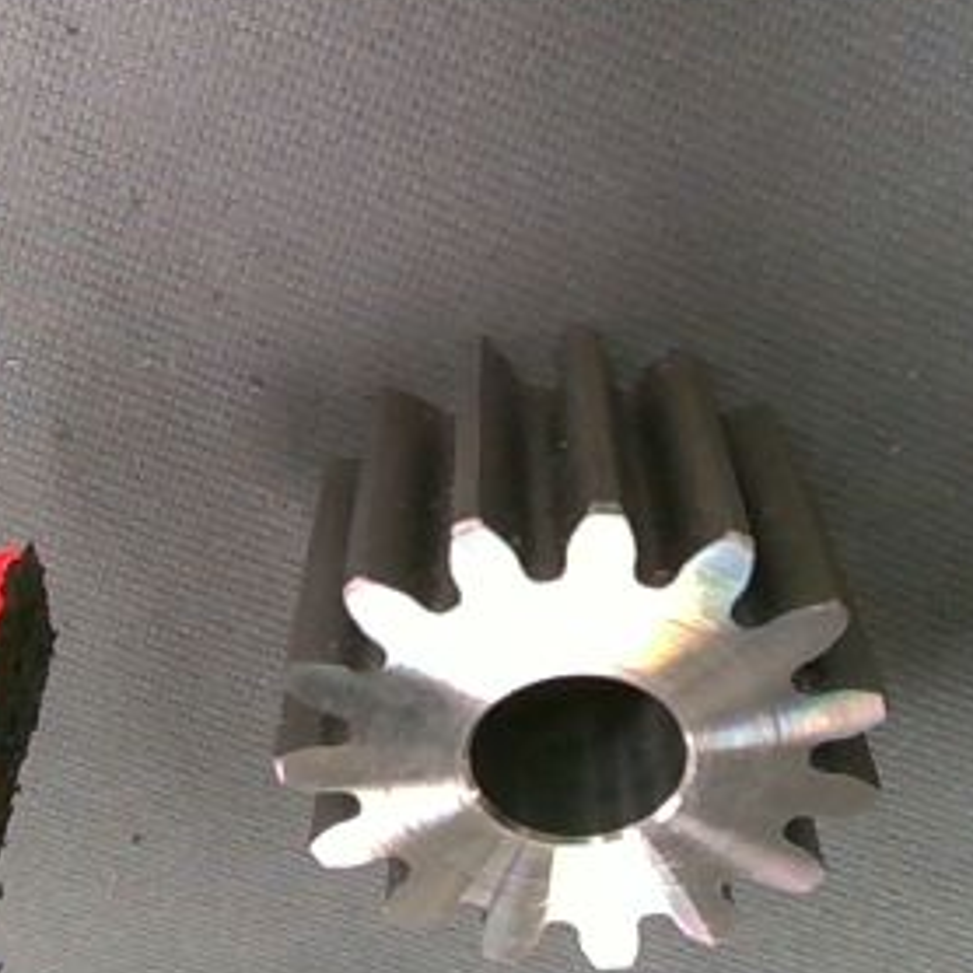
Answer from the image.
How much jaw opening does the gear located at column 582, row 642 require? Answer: 1.6 inches
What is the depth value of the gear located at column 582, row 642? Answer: 3.5 inches
